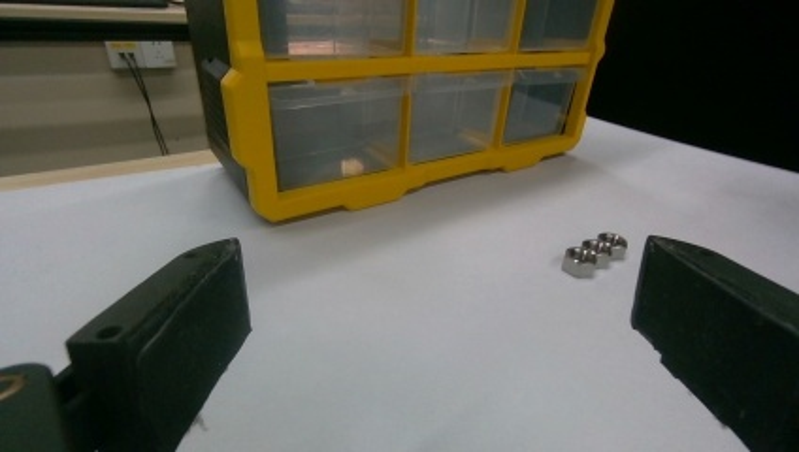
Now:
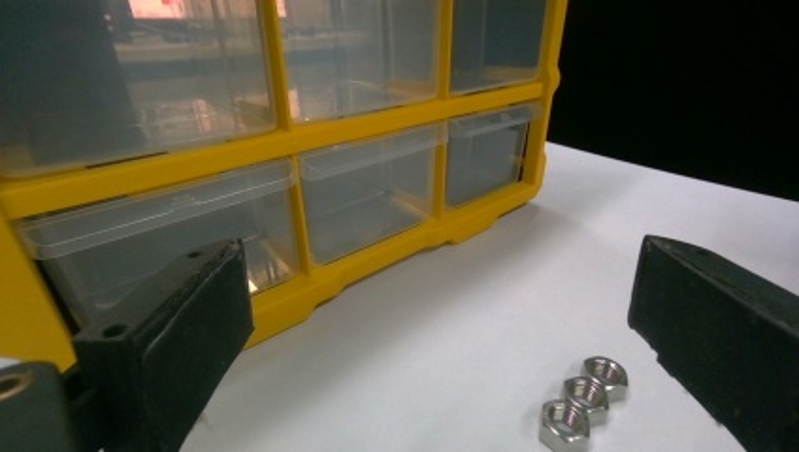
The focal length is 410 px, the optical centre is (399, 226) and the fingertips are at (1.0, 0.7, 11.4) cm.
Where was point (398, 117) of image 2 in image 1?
[480, 61]
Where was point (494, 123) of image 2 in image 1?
[549, 78]
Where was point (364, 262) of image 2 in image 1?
[442, 168]
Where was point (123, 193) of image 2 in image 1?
[316, 78]
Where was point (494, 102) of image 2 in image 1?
[551, 62]
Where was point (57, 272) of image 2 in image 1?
[276, 117]
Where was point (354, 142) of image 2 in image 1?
[449, 74]
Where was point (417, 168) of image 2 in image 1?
[486, 105]
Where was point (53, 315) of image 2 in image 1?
[271, 143]
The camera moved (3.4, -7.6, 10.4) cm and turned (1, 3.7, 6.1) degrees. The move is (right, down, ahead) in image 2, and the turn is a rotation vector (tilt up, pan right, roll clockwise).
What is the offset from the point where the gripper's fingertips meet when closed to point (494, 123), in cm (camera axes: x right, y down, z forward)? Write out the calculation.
In image 1: (549, 78)
Lens distortion: small
Corrected for the turn = (549, 78) rotated by (-1, -3.7, -6.1) degrees = (503, 76)
Shift in y = 76 - 123 = -47 px
Pixels from centre = 76 - 226 = -150 px
Depth = (focal length × move down - pixels from centre × move ahead) / shift = (410 × (-7.6) - (-150) × 10.4) / (-47) = (-3116 - (-1560)) / (-47) = -1556 / (-47) = 33.1 cm
Right of the camera = (x - centre x) × depth / focal length = (494 - 399) × 33.1 / 410 = 7.7 cm
Down from the camera = (y - centre y) × depth / focal length = (123 - 226) × 33.1 / 410 = -8.3 cm
From the fingertips = (right, down, depth) - fingertips = (7.7, -8.3, 33.1) - (1.0, 0.7, 11.4) = (6.7, -9.0, 21.7) cm
Would closing now pinch that exact spot? no
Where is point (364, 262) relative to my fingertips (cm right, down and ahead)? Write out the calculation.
In image 1: (442, 168)
Lens distortion: small
Corrected for the turn = (442, 168) rotated by (-1, -3.7, -6.1) degrees = (409, 173)
Shift in y = 173 - 262 = -89 px
Pixels from centre = 173 - 226 = -53 px
Depth = (focal length × move down - pixels from centre × move ahead) / shift = (410 × (-7.6) - (-53) × 10.4) / (-89) = (-3116 - (-551.2)) / (-89) = -2564.8 / (-89) = 28.8 cm
Right of the camera = (x - centre x) × depth / focal length = (364 - 399) × 28.8 / 410 = -2.5 cm
Down from the camera = (y - centre y) × depth / focal length = (262 - 226) × 28.8 / 410 = 2.5 cm
From the fingertips = (right, down, depth) - fingertips = (-2.5, 2.5, 28.8) - (1.0, 0.7, 11.4) = (-3.5, 1.8, 17.4) cm
Would closing now pinch that exact spot? no
